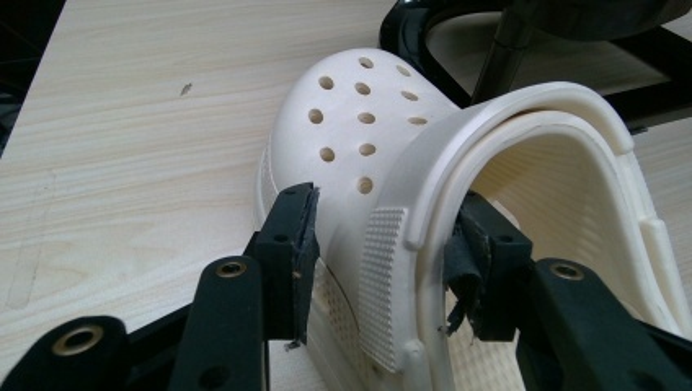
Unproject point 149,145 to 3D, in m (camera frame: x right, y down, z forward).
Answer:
(-0.125, -0.031, 0.225)

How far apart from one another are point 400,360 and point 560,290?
0.035 meters

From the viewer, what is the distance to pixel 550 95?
0.285 ft

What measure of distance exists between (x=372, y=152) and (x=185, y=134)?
15.3 centimetres

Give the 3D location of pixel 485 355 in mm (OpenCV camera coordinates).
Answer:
(57, 66, 143)

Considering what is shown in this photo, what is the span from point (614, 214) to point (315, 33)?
298 mm

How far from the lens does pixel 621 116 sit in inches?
9.67

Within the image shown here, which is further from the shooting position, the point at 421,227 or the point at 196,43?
the point at 196,43

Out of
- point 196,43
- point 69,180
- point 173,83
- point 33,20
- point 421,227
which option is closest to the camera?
point 421,227

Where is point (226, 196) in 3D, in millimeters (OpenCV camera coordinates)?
(-67, 1, 201)

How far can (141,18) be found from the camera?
338mm

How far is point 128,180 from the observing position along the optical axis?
0.206 meters

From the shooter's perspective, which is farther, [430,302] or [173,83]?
[173,83]

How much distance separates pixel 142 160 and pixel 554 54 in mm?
347

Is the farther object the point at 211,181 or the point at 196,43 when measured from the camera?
the point at 196,43

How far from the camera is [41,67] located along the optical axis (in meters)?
0.279

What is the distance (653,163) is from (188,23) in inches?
15.55

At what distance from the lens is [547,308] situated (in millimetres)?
61

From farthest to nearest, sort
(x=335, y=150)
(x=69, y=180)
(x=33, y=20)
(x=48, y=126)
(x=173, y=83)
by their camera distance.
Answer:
(x=33, y=20) > (x=173, y=83) > (x=48, y=126) > (x=69, y=180) > (x=335, y=150)

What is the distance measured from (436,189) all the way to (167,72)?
275 millimetres

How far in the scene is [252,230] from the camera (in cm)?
18.6

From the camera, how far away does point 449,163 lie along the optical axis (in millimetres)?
78

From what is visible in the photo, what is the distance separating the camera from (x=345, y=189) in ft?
0.387
